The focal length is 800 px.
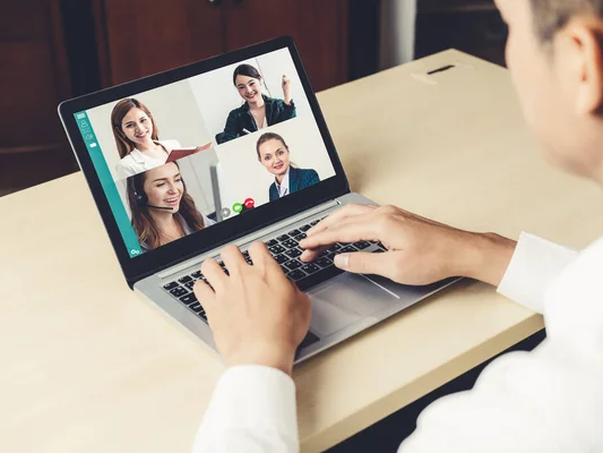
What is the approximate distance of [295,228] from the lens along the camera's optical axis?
104 cm

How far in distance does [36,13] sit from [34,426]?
6.05 ft

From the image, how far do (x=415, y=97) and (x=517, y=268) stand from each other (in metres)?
0.57

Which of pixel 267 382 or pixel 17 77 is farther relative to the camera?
pixel 17 77

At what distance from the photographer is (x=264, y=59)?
3.55 ft

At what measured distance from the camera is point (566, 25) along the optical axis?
1.98 feet

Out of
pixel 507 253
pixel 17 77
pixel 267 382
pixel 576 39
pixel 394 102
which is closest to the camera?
pixel 576 39

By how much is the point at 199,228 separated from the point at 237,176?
9cm

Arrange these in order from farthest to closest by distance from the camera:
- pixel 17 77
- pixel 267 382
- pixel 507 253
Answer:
pixel 17 77, pixel 507 253, pixel 267 382

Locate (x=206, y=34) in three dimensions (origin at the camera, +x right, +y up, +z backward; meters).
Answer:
(-0.29, 0.59, -2.46)

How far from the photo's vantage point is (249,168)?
41.2 inches

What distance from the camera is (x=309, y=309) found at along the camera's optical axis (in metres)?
0.86

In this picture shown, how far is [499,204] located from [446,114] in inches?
11.6

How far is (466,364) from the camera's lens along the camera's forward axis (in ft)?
2.78

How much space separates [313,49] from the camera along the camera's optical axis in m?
2.57

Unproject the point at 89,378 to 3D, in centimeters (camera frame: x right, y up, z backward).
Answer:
(-22, -16, -82)

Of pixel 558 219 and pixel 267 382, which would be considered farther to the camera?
pixel 558 219

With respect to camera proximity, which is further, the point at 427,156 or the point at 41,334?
the point at 427,156

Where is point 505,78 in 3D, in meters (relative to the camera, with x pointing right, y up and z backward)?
(0.37, 0.27, -1.47)

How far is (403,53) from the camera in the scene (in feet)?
9.45

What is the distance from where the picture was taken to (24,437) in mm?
749

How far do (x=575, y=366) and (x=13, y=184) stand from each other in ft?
7.54

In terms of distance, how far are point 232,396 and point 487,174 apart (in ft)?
1.95
